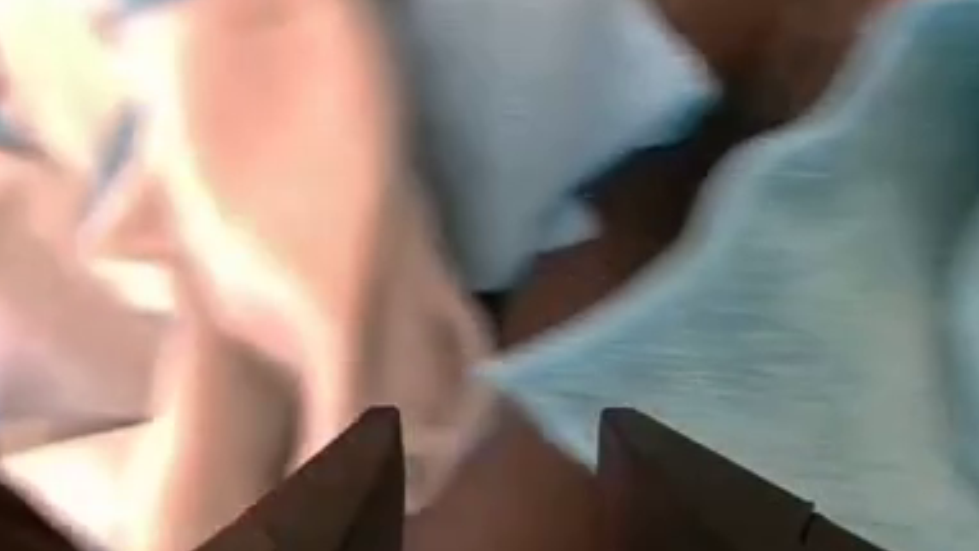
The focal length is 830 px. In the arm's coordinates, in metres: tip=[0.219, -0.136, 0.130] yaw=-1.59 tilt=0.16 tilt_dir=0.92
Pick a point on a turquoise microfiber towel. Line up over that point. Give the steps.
Turquoise microfiber towel: pixel (929, 324)
Where the gripper would land: (509, 399)
Offset right in the image ≈ 0.072 m
Offset up in the image ≈ 0.004 m
Image right, in the arm's axes = (cos(yaw), sin(yaw)) = (cos(-1.59), sin(-1.59)) = (-0.019, -1.000)
Image up, in the arm's axes = (-sin(yaw), cos(yaw)) = (1.000, -0.019)
Move = offset right × image right + offset up × image up = 0.072 × (-0.019, -1.000) + 0.004 × (1.000, -0.019) = (0.003, -0.072) m
New position = tip + move = (0.219, -0.136) + (0.003, -0.072) = (0.222, -0.208) m
Length of the move = √(0.003² + (-0.072)²) = 0.072 m
Lined up already (within 0.02 m)? 0.072 ≥ 0.02, so no
